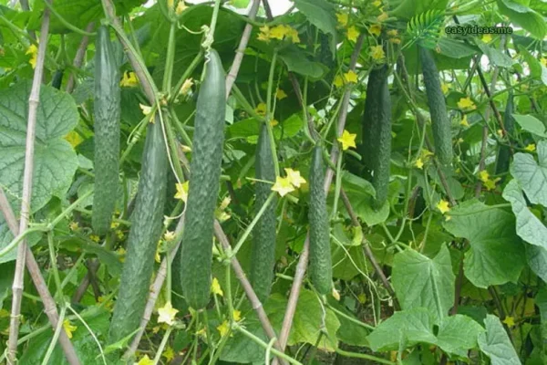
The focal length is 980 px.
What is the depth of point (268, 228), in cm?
123.9
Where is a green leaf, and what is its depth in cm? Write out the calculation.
Location: (488, 243)
Edge pixels: (465, 202), (508, 281)
Span in the image = √((508 − 465)² + (281 − 202)²) = 90 px
Actual span ≈ 14.1 cm
Distance = focal length × actual span / span in the image = 980 × 14.1 / 90 = 153.5 cm
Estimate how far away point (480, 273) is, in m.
1.524
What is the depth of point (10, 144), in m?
1.219
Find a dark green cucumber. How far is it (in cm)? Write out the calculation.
Location: (202, 185)
Edge pixels: (193, 307), (215, 52)
Span in the image = √((215 − 193)² + (307 − 52)²) = 256 px
Actual span ≈ 27.9 cm
Distance = focal length × actual span / span in the image = 980 × 27.9 / 256 = 106.8 cm
